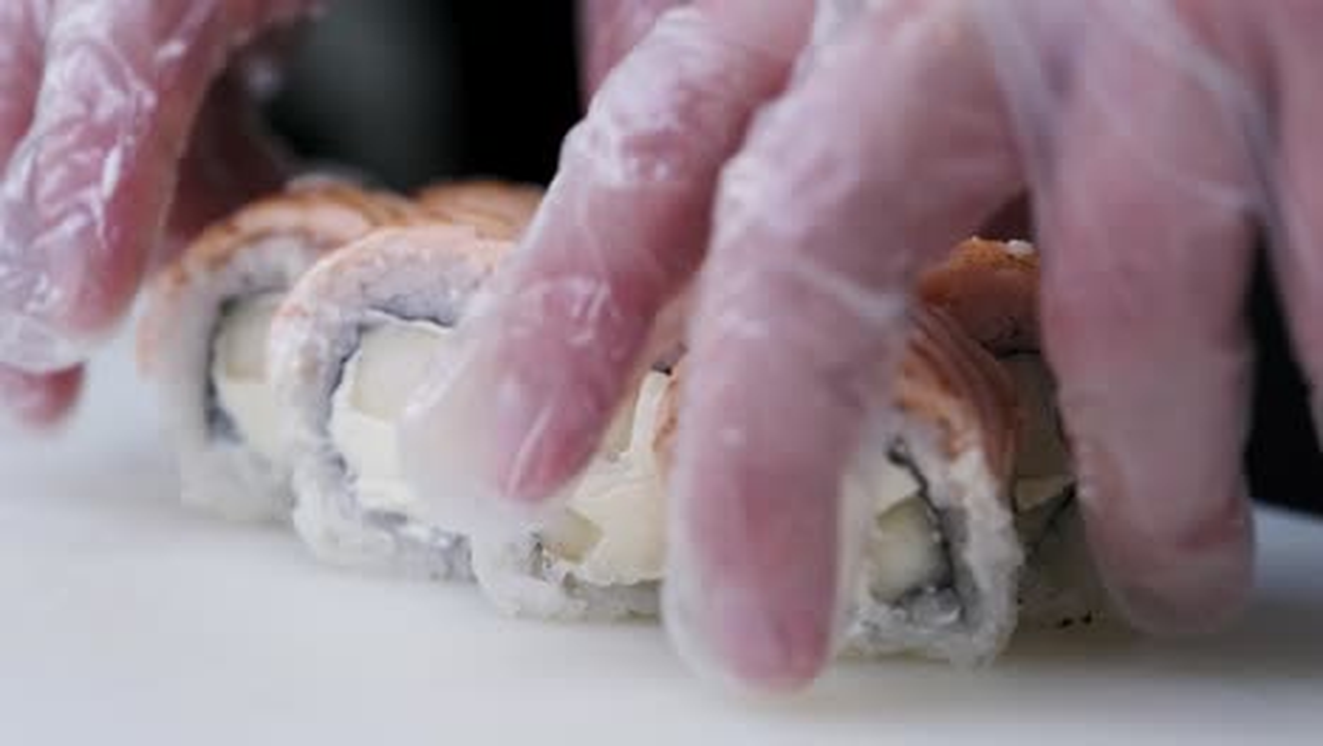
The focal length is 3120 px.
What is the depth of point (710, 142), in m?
0.319
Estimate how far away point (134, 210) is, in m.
0.372
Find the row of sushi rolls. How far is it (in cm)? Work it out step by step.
Location: (394, 306)
Opposite edges: (139, 340), (1072, 518)
Size in the image = √((1072 - 139)² + (518 - 340)²) = 950 px
True size ≈ 11.0 cm
Distance from the camera = focal length × true size / size in the image = 3120 × 11.0 / 950 = 36.1 cm
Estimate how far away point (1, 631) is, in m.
0.352
